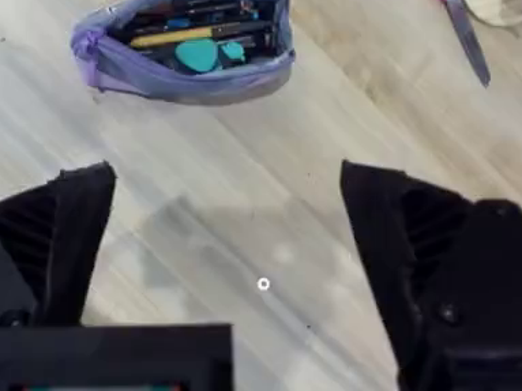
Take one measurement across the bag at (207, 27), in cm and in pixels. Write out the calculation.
Actual span: about 20.5 cm
Edges: (72, 41), (287, 19)
Span in the image = sqrt((287 - 72)^2 + (41 - 19)^2) = 216 px
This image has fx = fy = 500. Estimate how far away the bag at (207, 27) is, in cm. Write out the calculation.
Depth = focal length * actual span / span in the image = 500 * 20.5 / 216 = 47.5 cm
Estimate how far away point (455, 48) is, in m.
0.564
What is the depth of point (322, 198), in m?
0.538
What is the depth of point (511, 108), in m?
0.567
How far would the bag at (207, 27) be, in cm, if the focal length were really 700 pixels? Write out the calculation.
Depth = focal length * actual span / span in the image = 700 * 20.5 / 216 = 66.4 cm
